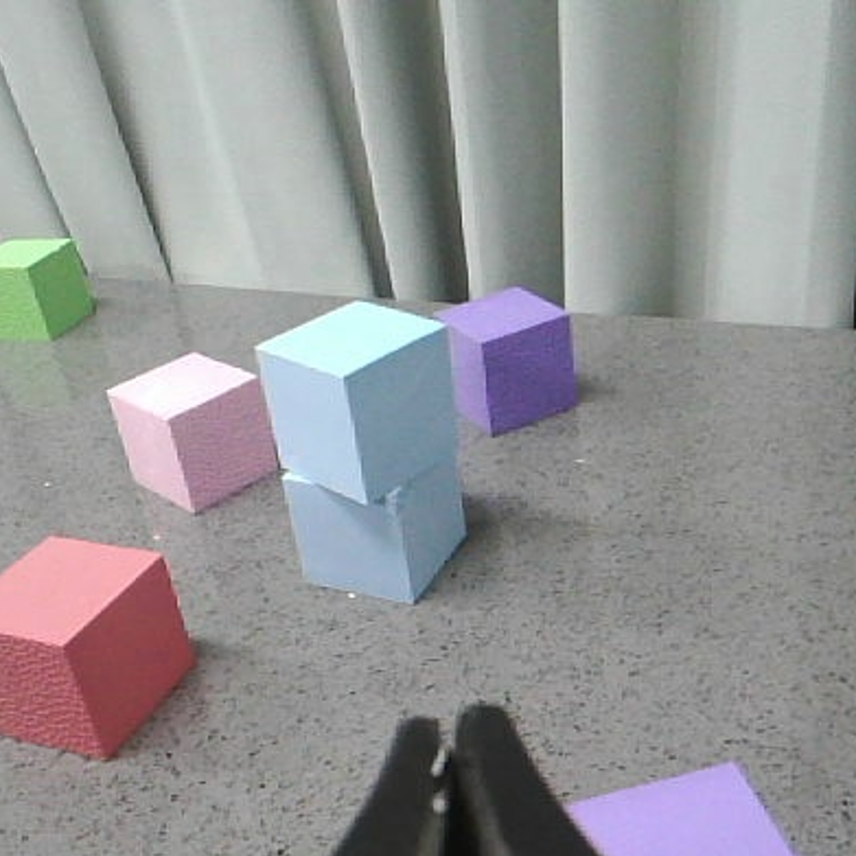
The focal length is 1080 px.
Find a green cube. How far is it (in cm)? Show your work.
Pixel: (29, 294)
Endpoints: (13, 241), (45, 339)
Size in the image = sqrt((45 - 13)^2 + (339 - 241)^2) = 103 px
Real size: about 8.2 cm
Distance = focal length * real size / size in the image = 1080 * 8.2 / 103 = 86.0 cm
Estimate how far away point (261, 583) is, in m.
0.528
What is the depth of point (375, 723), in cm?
43.5
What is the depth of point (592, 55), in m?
0.681
